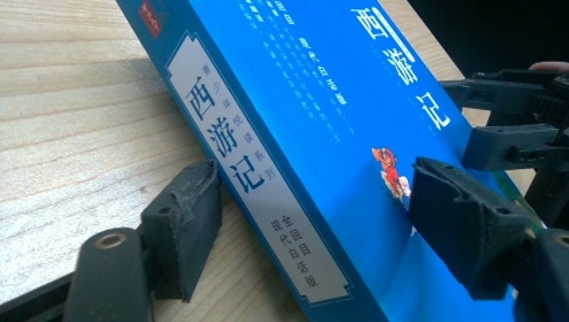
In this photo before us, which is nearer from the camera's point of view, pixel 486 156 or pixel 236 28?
pixel 236 28

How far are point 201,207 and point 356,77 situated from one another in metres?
0.081

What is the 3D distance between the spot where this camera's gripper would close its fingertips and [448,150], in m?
0.090

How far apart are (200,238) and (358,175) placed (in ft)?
0.179

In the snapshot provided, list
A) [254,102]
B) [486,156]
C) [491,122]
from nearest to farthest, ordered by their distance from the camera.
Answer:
1. [254,102]
2. [486,156]
3. [491,122]

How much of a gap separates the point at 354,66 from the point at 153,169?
9.1 centimetres

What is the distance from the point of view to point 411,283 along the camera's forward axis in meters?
0.079

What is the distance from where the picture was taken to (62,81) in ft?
0.334

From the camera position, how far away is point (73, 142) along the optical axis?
95 mm

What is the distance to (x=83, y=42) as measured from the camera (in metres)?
0.113

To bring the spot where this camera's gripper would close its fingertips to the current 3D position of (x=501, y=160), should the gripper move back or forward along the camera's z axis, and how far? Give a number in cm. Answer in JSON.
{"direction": "forward", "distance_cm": 3.9}

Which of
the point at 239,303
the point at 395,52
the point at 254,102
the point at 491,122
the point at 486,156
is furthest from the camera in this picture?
the point at 491,122

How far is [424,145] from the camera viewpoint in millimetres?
141

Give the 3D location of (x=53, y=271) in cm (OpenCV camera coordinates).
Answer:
(-6.3, 3.0, 7.8)

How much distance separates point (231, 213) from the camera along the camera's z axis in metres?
0.113

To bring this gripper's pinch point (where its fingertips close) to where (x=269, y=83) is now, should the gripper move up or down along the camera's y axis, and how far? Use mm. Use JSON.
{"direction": "up", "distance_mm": 30}

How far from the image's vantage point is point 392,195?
9.4cm

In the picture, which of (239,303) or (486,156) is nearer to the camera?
(239,303)

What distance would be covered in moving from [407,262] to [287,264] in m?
0.036

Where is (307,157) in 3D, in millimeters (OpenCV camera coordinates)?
(7, -1, 86)

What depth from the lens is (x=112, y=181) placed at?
0.097 metres

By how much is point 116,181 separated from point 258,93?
0.188 feet

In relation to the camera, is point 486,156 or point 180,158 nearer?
point 180,158

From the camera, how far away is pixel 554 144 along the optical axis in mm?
154

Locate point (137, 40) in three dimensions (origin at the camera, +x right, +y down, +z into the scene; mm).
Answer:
(-65, -53, 128)

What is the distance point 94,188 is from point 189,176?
3.8 centimetres

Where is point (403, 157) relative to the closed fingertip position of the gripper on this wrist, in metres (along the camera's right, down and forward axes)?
(0.040, -0.009, 0.009)
